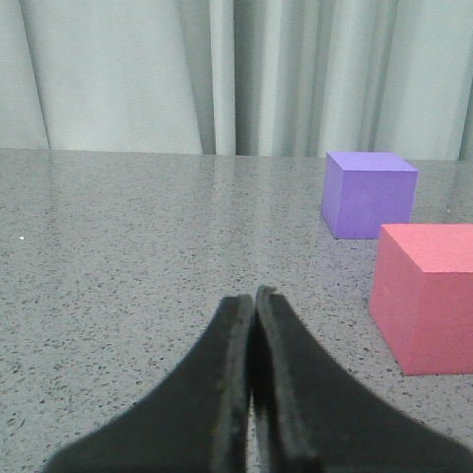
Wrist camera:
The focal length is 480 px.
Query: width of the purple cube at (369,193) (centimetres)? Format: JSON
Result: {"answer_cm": 8.1}
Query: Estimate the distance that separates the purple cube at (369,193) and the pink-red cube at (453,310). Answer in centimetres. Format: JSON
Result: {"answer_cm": 16.7}
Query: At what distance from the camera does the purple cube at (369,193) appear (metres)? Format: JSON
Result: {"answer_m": 0.388}
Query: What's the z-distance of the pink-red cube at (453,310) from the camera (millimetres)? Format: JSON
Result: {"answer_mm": 234}
